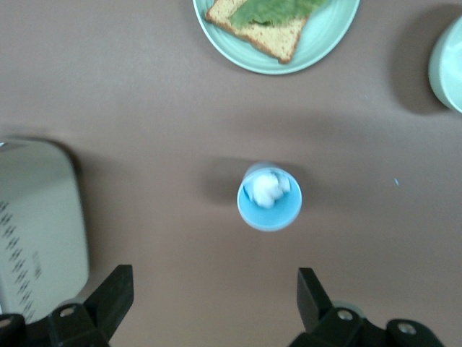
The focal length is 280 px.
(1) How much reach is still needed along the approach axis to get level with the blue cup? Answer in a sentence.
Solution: It's 7.9 inches.
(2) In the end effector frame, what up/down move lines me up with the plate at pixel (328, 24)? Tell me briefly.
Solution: 9.2 inches up in the tool frame.
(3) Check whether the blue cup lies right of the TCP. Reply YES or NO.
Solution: YES
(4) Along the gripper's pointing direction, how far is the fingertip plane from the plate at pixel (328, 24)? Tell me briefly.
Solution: Something like 8.0 inches.
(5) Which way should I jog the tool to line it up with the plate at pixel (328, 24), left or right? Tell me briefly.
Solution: Easy: right.
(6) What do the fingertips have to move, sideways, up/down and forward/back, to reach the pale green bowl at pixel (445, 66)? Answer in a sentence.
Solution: I'd say 11.0 inches right, 7.3 inches up and 8.1 inches forward.
